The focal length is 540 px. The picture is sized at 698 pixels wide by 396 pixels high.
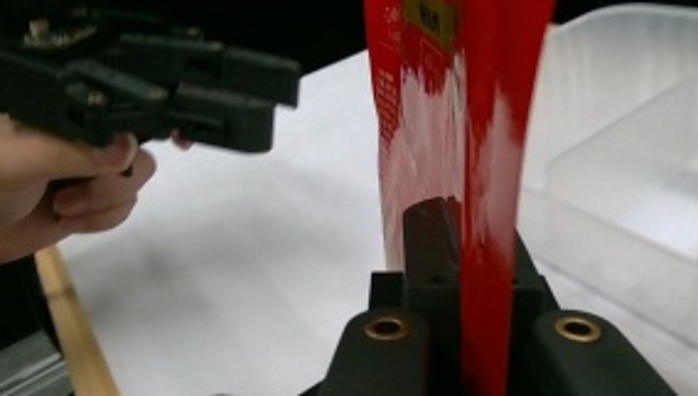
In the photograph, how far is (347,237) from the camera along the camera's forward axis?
1.107 ft

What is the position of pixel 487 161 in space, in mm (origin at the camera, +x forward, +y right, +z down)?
(60, 16, -4)

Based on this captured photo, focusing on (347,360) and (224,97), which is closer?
(347,360)

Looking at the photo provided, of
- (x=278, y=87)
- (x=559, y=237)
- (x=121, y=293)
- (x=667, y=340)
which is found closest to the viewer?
(x=667, y=340)

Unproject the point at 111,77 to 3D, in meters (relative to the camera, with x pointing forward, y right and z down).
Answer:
(0.227, -0.094, -0.048)

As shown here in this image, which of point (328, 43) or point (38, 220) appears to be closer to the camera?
point (38, 220)

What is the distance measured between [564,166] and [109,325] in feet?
0.87

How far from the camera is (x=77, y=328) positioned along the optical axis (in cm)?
32.5

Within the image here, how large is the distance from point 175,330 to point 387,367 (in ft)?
0.87

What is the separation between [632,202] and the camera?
0.29 metres

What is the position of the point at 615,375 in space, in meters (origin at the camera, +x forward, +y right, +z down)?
(0.059, 0.031, 0.021)

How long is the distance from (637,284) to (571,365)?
0.18 m

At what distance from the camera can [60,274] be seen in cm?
38.1

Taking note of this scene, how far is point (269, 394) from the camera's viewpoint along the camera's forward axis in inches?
9.79

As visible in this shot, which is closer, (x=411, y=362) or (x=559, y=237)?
(x=411, y=362)

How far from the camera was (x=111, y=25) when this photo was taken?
0.893ft

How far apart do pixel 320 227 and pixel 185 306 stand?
3.72 inches

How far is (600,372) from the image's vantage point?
5.9 centimetres

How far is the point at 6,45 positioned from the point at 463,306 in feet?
0.75

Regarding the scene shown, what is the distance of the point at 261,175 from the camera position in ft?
1.43

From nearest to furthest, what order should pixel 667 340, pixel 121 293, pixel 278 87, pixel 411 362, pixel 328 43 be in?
pixel 411 362 < pixel 667 340 < pixel 278 87 < pixel 121 293 < pixel 328 43

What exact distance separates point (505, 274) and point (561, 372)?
0.046ft

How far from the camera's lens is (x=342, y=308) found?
0.28 meters
